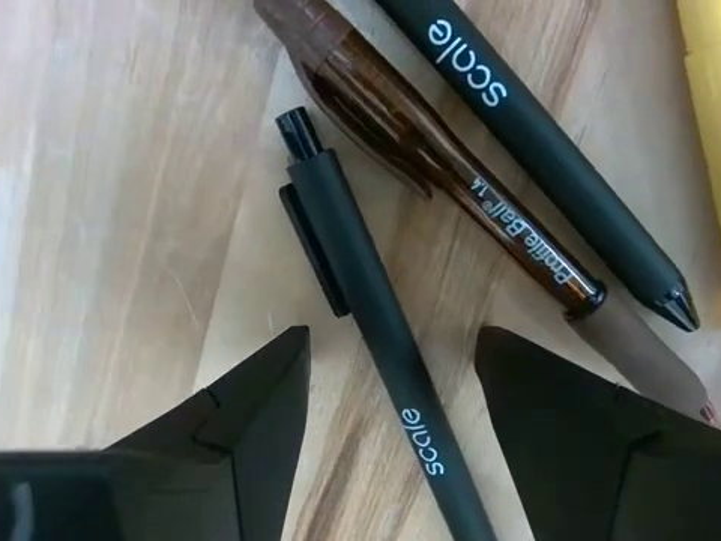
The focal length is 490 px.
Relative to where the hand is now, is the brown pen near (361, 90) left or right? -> Left for the brown pen near (361, 90).
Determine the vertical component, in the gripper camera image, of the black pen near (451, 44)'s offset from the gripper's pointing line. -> Looks like 2.5 inches up.
